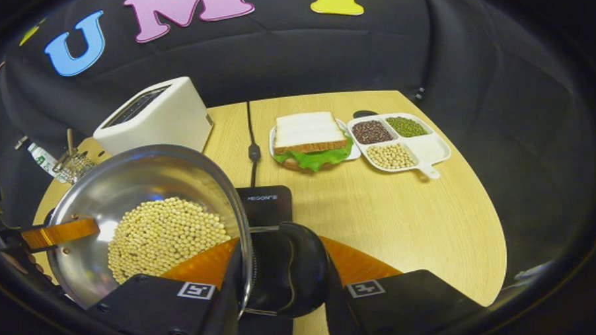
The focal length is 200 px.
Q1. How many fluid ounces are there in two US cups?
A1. 16 fluid ounces

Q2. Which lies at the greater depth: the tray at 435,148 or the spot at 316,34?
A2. The spot at 316,34.

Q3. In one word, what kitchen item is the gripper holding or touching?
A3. Pot

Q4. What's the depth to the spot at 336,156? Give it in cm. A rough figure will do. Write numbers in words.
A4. Twenty-six centimetres.

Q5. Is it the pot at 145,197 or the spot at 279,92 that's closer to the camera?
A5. The pot at 145,197.

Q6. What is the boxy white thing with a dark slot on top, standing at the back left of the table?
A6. It looks like a white toaster.

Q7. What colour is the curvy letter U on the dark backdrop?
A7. Light blue

